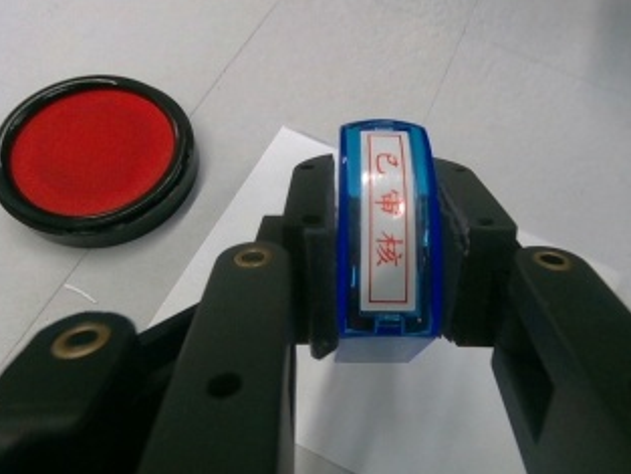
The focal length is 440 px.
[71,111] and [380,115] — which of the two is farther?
[380,115]

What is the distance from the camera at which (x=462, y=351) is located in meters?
0.15

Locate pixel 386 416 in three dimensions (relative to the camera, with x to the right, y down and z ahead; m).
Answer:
(0.023, 0.057, 0.139)

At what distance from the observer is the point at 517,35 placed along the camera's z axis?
0.22 meters

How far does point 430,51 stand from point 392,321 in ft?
0.54

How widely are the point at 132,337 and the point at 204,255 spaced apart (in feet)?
0.32

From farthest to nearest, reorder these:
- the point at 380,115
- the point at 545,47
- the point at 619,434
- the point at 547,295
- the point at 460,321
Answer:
the point at 545,47, the point at 380,115, the point at 460,321, the point at 547,295, the point at 619,434

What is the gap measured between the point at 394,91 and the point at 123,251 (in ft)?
0.43

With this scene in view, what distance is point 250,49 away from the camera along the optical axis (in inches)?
8.10

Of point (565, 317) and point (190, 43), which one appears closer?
point (565, 317)

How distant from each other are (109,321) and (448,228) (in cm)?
6.6

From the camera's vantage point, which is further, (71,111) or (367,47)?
(367,47)

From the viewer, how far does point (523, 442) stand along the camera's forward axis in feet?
0.24

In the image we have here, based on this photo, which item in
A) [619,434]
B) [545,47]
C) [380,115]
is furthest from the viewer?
[545,47]

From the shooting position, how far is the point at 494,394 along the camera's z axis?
142 millimetres

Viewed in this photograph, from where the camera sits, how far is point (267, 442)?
0.153 ft

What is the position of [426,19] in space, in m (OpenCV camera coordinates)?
(0.057, -0.112, 0.220)

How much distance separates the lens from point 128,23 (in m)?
0.21

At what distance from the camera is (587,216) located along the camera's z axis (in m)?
0.17

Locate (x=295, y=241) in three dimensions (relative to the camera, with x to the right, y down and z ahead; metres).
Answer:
(-0.004, 0.001, 0.087)

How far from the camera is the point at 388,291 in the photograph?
0.309 ft

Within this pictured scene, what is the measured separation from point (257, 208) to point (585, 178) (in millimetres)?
141

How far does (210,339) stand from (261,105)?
148mm
